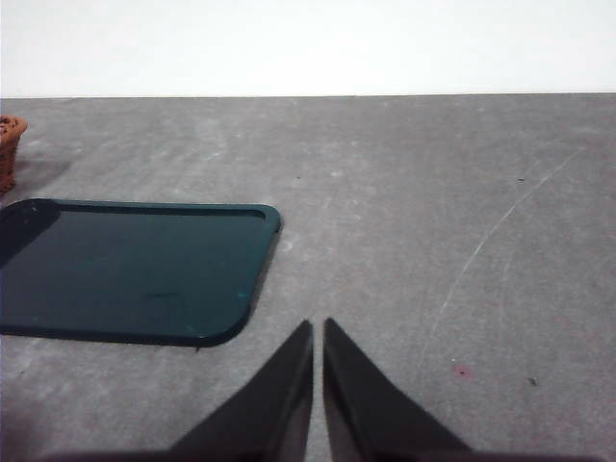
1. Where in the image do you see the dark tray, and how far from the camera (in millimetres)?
(126,269), 337 mm
